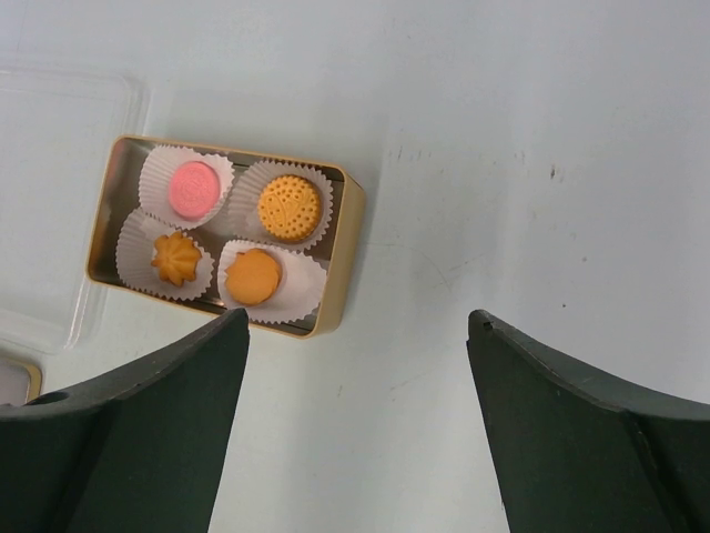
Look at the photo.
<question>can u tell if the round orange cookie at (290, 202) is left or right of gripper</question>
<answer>Left.</answer>
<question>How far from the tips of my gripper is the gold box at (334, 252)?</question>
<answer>13.2 centimeters.</answer>
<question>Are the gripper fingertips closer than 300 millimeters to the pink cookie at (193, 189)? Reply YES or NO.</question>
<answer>YES.</answer>
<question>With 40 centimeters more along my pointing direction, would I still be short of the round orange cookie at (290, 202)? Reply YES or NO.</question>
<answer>NO.</answer>
